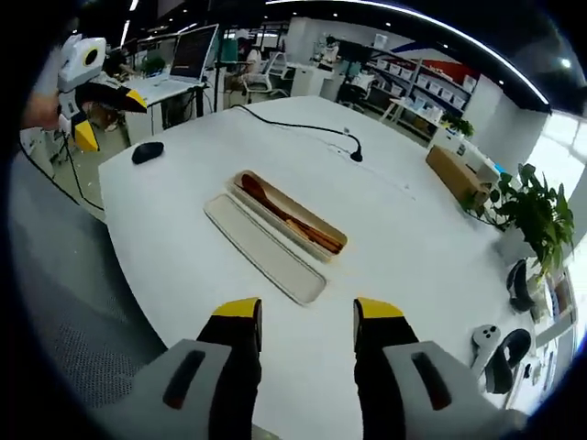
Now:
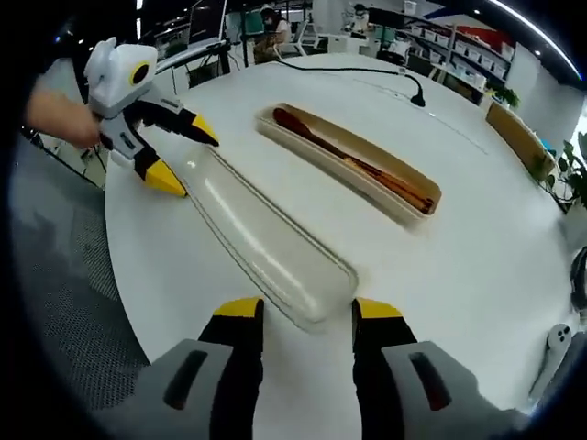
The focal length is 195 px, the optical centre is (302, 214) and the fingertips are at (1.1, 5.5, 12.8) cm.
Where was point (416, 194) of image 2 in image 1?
[331, 241]
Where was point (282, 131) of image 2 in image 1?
[246, 196]
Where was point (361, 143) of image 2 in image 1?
[300, 208]
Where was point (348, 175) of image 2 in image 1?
[287, 231]
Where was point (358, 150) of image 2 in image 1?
[297, 212]
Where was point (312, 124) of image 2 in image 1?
[269, 190]
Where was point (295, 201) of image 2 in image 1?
[255, 247]
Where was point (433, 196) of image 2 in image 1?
[342, 242]
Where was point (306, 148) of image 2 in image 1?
[263, 211]
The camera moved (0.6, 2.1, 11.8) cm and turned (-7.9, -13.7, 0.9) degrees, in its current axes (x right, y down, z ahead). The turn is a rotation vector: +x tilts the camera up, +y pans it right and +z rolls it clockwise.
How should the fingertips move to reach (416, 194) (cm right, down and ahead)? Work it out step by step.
Same point in image 1: (331, 241)
Lens distortion: too large to triangulate
Estimated depth ≈ 16.5 cm
Right of the camera ≈ 11.1 cm
Down from the camera ≈ -1.9 cm
Offset = (right, down, depth) - fingertips = (11.1, -1.9, 16.5) - (1.1, 5.5, 12.8) = (10.0, -7.4, 3.7) cm
Between the fingers? no
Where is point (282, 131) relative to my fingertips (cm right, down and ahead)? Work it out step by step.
Same point in image 1: (246, 196)
Lens distortion: too large to triangulate
Estimated depth ≈ 21.1 cm
Right of the camera ≈ -2.4 cm
Down from the camera ≈ -9.7 cm
Offset = (right, down, depth) - fingertips = (-2.4, -9.7, 21.1) - (1.1, 5.5, 12.8) = (-3.5, -15.2, 8.3) cm
Between the fingers? no
